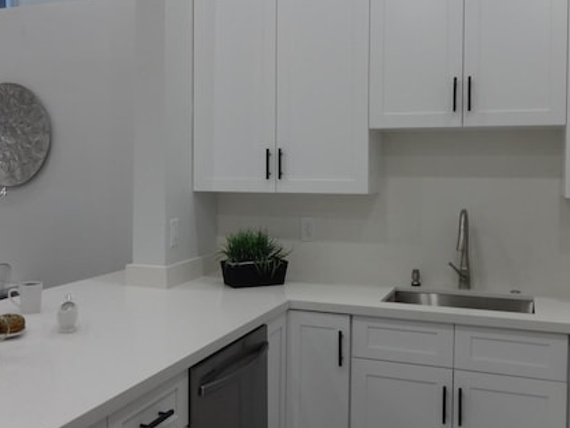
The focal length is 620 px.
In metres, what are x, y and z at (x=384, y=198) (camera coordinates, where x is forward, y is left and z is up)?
(3.01, -0.49, 0.07)

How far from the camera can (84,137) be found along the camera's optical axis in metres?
3.64

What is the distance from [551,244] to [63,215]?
8.85 ft

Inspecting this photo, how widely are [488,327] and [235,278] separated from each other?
1.09 m

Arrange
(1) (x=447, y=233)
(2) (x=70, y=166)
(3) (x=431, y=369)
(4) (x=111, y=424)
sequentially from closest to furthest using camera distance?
1. (4) (x=111, y=424)
2. (3) (x=431, y=369)
3. (1) (x=447, y=233)
4. (2) (x=70, y=166)

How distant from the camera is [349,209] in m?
3.07

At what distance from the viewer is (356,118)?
2750 millimetres

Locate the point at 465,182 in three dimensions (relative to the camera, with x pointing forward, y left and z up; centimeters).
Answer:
(288, -84, 15)

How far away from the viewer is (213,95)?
9.84 feet

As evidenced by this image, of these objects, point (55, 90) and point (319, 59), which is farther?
point (55, 90)

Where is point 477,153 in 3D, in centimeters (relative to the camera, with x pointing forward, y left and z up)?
(286, -89, 28)

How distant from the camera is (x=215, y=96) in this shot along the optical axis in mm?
2995

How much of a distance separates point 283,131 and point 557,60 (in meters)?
1.18

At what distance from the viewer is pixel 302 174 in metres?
2.85

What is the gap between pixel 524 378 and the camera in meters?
2.33

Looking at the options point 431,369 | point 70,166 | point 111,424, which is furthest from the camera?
point 70,166

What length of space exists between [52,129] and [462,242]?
2.48 metres

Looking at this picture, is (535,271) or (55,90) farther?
(55,90)

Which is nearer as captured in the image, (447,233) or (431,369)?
(431,369)

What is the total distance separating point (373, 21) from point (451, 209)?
3.09ft

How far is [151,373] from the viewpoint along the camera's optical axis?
1590 mm

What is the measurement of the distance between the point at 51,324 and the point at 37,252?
1.88 metres

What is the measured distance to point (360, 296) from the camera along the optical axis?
2.71 metres
